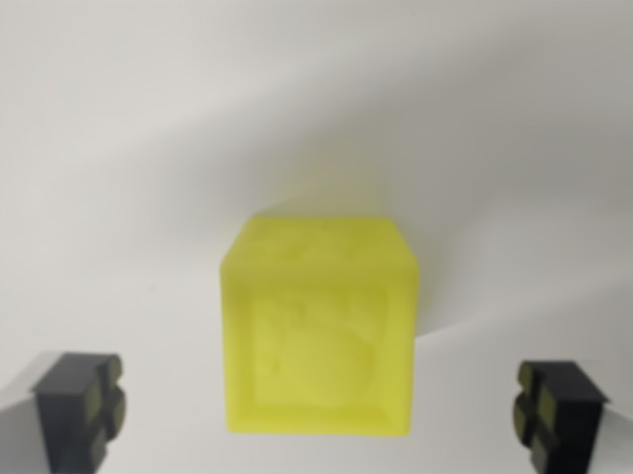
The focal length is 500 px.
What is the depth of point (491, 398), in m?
0.202
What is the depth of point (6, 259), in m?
0.188
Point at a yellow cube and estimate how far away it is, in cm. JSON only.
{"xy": [319, 290], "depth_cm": 13.6}
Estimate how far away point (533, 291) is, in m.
0.190
